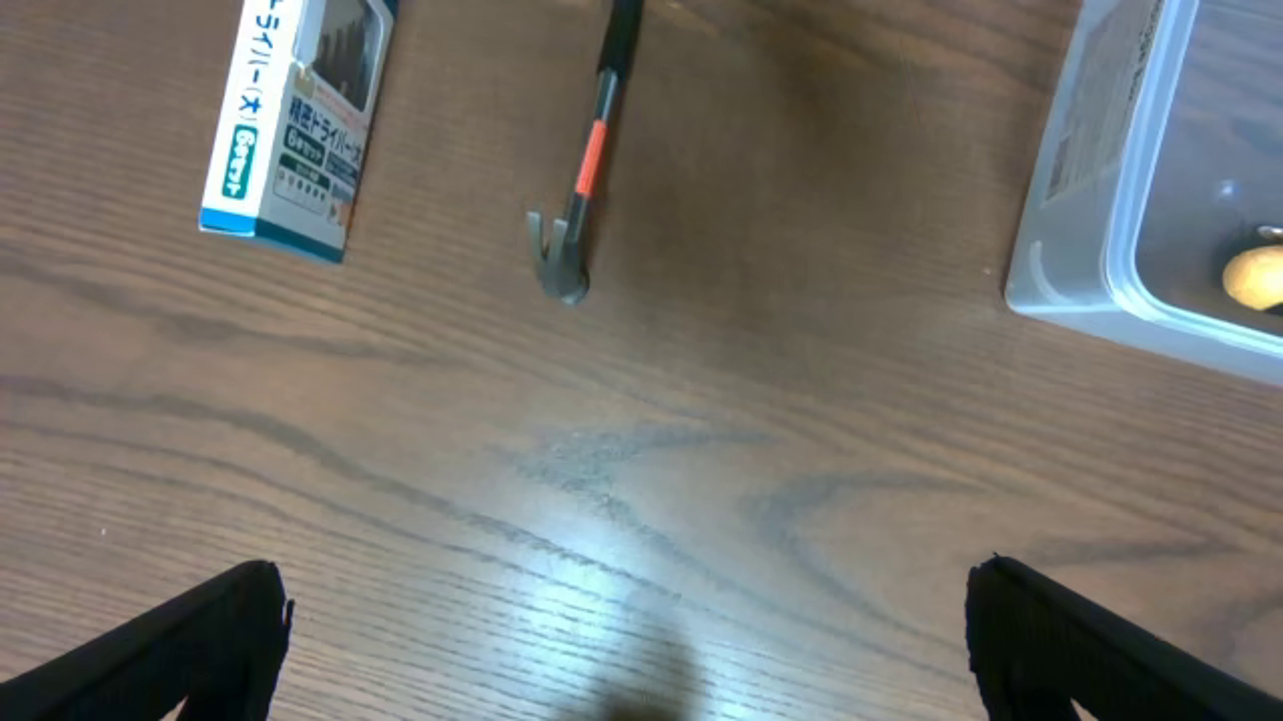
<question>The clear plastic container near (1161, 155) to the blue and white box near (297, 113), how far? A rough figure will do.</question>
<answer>Estimated: 15 inches.</answer>
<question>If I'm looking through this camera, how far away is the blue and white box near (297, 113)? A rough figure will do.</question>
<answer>The depth is 10 inches.</answer>
